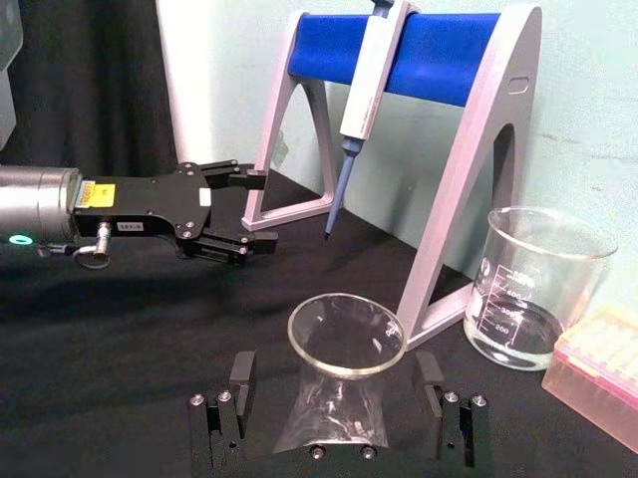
Estimate the distance from the camera to the spot at pixel <107, 206>.
1: 285 millimeters
2: 984 millimeters
3: 530 millimeters
=> 1
The spot at pixel <194, 156> or the spot at pixel <505, 35>, farther from camera?
1: the spot at pixel <194, 156>
2: the spot at pixel <505, 35>
=> 1
distance the spot at pixel <392, 442> and the spot at pixel <251, 422>
1: 28 millimeters
2: 99 millimeters
3: 42 millimeters
4: 65 millimeters
=> 2
Along the viewing direction, how far away is the spot at pixel <251, 422>?
1: 276 millimeters
2: 754 millimeters
3: 457 millimeters
4: 167 millimeters
=> 1
